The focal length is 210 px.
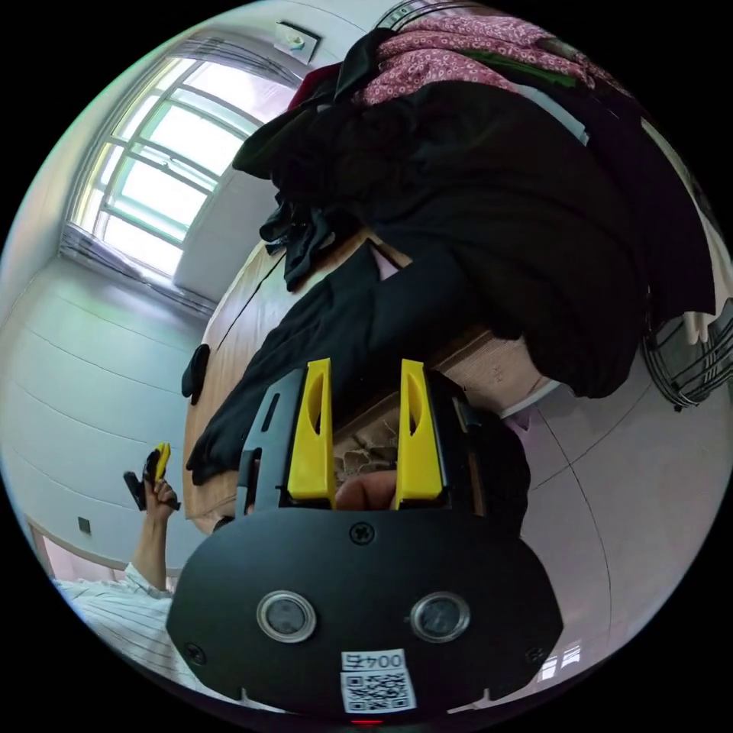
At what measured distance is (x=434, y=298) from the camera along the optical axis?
18.8 cm

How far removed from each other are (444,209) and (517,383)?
0.26m

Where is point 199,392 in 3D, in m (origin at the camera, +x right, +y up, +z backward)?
(-1.166, -0.150, -1.186)

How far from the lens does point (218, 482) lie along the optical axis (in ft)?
1.94

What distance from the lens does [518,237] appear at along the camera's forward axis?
0.518ft

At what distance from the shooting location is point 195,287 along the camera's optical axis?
2136mm

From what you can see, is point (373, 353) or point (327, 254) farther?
point (327, 254)

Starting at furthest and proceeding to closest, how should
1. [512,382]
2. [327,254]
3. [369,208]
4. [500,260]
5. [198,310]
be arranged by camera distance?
[198,310], [327,254], [369,208], [512,382], [500,260]

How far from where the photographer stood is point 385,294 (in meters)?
0.24

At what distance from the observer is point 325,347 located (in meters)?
0.31

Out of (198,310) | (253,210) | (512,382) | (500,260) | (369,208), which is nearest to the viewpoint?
(500,260)

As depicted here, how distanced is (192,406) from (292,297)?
133.6cm

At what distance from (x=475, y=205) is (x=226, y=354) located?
3.734 feet

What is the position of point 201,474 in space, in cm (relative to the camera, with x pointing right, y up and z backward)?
(-74.2, -46.0, -70.2)

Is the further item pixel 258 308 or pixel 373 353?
pixel 258 308

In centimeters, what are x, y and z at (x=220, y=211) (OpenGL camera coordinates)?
(-166.4, 179.1, -161.8)

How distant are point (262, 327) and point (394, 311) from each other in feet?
2.12

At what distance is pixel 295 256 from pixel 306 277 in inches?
5.78

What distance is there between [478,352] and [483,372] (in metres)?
0.03

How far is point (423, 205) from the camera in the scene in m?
0.26

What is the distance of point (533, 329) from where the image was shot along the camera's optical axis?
0.560 feet

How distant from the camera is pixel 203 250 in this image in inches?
73.15
